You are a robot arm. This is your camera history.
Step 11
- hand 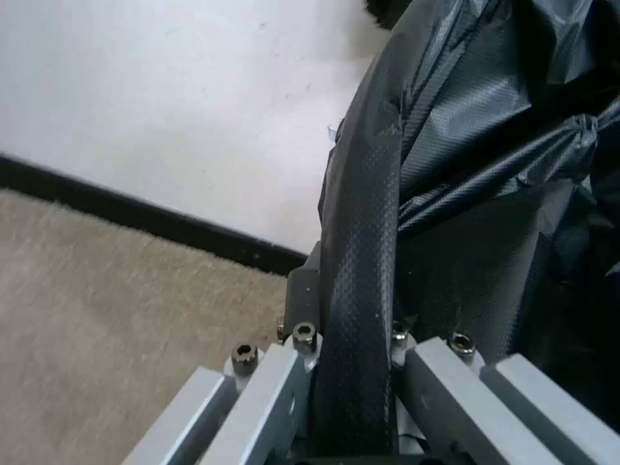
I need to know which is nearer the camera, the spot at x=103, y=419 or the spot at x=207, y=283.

the spot at x=103, y=419

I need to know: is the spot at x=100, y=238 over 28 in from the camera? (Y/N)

N

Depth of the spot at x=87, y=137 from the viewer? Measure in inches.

18.0 in

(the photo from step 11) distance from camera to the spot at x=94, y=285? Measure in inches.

19.2 in

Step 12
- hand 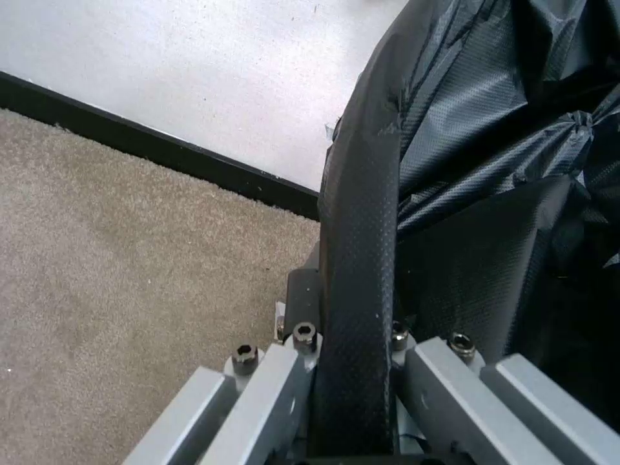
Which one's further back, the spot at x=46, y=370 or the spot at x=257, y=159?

the spot at x=257, y=159

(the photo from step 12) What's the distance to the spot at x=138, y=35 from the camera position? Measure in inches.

17.3 in

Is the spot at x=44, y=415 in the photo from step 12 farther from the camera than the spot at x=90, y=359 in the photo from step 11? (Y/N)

N

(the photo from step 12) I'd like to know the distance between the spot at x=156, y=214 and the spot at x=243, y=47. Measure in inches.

9.9 in

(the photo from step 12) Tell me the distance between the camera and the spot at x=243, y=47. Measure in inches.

17.6 in

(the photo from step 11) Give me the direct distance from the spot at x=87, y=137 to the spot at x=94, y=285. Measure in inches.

6.7 in

